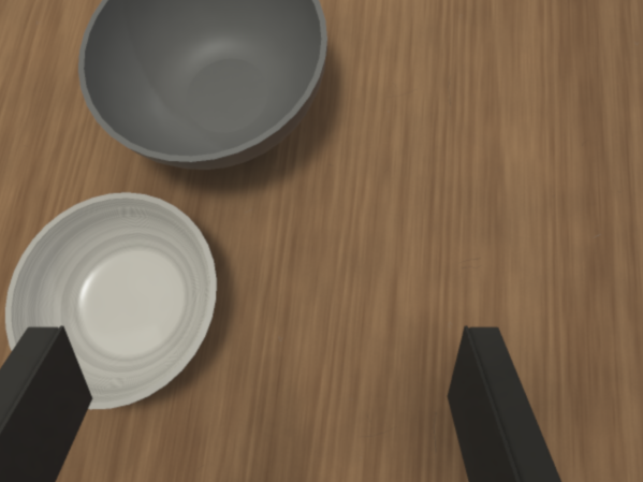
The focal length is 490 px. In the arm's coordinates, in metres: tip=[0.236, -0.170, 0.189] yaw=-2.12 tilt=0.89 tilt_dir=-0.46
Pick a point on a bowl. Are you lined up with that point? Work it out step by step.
Bowl: pixel (118, 292)
Going straight down, the gripper lands at: (329, 369)
Offset right in the image: about -0.114 m
Offset up in the image: about 0.041 m
Image right, in the arm's axes = (cos(yaw), sin(yaw)) = (cos(-2.12), sin(-2.12)) = (-0.522, -0.853)
Image up, in the arm's axes = (-sin(yaw), cos(yaw)) = (0.853, -0.522)
Move = offset right * image right + offset up * image up = -0.114 * (-0.522, -0.853) + 0.041 * (0.853, -0.522) = (0.094, 0.076) m
New position = tip + move = (0.236, -0.170) + (0.094, 0.076) = (0.330, -0.094) m
Distance to move = sqrt(0.094^2 + 0.076^2) = 0.121 m
Lined up (within 0.02 m)? 0.121 >= 0.02, so no
